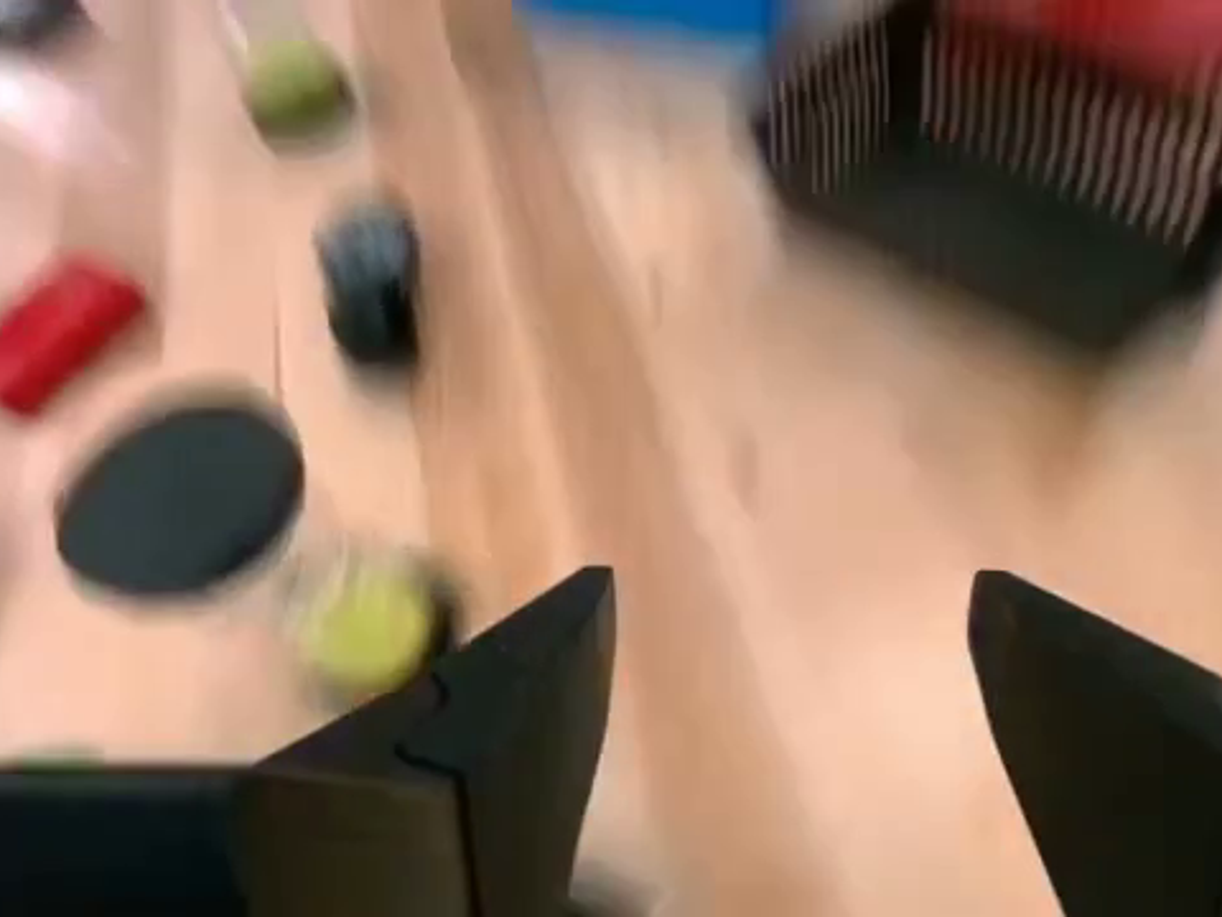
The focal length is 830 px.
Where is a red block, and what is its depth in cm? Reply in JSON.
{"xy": [16, 365], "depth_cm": 28.7}
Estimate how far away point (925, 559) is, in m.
0.245
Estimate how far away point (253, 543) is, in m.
0.154
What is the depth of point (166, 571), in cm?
14.9
